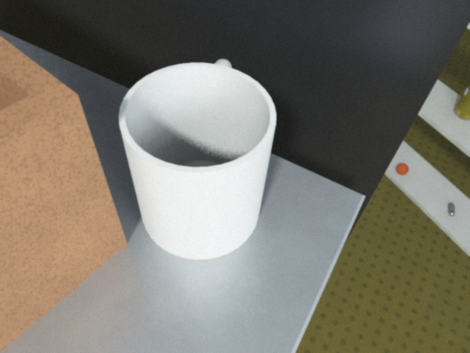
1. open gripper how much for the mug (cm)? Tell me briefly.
The mug measures 7.3 cm across.
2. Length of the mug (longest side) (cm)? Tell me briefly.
The overall length of the mug works out to 11.4 cm.
